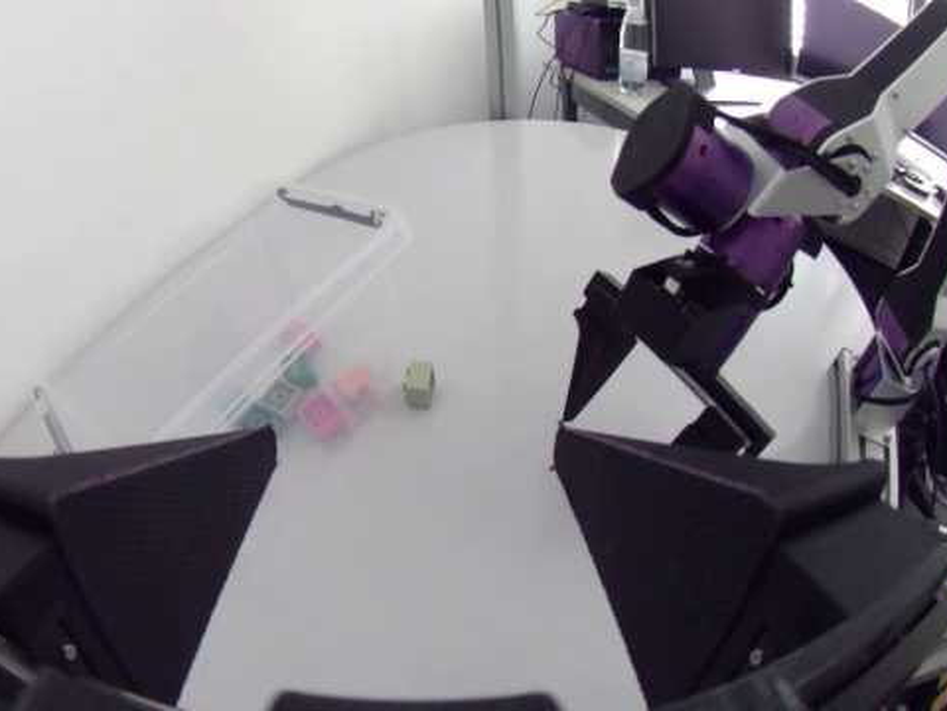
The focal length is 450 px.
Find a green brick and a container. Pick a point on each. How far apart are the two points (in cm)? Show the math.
Green brick: at (417, 382), depth: about 39.0 cm
Container: at (196, 315), depth: about 37.7 cm
Difference in the image plane: about 21.1 cm
Depth difference = 39.0 - 37.7 = 1.3 cm
Total distance = sqrt(difference in the image plane^2 + depth difference^2) = sqrt(21.1^2 + 1.3^2) = 21.1 cm
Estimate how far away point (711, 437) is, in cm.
20.3
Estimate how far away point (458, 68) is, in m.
1.100
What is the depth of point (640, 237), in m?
0.552
